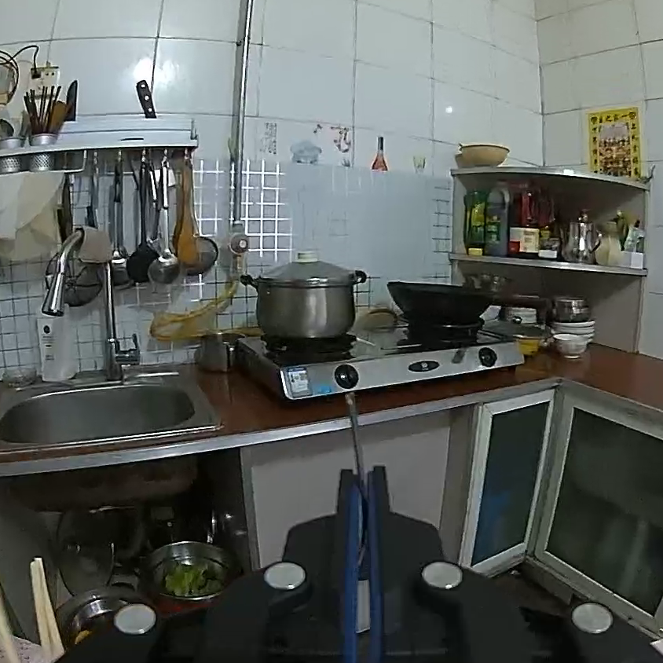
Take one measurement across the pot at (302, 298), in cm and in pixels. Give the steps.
Physical size ≈ 28.7 cm
Opposite edges: (257, 318), (366, 276)
Size in the image = √((366 - 257)² + (318 - 276)²) = 117 px
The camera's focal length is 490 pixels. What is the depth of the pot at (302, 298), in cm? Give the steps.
Distance = focal length × physical size / size in the image = 490 × 28.7 / 117 = 120.2 cm
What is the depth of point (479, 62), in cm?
166.0
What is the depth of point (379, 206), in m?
1.584
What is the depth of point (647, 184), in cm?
147.7
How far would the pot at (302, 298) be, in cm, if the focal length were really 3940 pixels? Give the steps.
Distance = focal length × physical size / size in the image = 3940 × 28.7 / 117 = 966.5 cm
